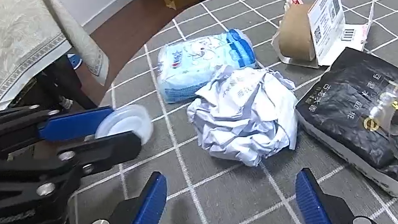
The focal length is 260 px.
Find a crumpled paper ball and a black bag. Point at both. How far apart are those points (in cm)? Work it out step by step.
Crumpled paper ball: at (246, 119), depth: about 12.3 cm
Black bag: at (375, 113), depth: about 11.2 cm
Difference in the image plane: about 6.3 cm
Depth difference = 12.3 - 11.2 = 1.1 cm
Straight-line distance = sqrt(difference in the image plane^2 + depth difference^2) = sqrt(6.3^2 + 1.1^2) = 6.4 cm
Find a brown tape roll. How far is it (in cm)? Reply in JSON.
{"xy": [297, 37], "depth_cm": 16.5}
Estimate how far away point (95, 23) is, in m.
1.879
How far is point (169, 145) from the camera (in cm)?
16.2
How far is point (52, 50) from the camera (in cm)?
51.9
